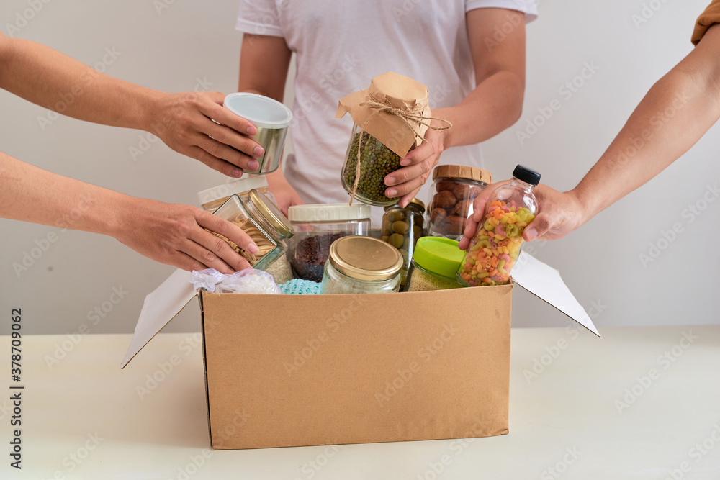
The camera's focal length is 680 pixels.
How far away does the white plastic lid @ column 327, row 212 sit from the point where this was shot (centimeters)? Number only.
95.8

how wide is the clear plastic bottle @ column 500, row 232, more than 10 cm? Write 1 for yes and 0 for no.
0

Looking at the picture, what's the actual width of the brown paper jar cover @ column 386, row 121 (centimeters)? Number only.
12.0

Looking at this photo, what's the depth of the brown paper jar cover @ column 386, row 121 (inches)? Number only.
35.8

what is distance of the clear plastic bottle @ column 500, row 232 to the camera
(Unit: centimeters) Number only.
85.3

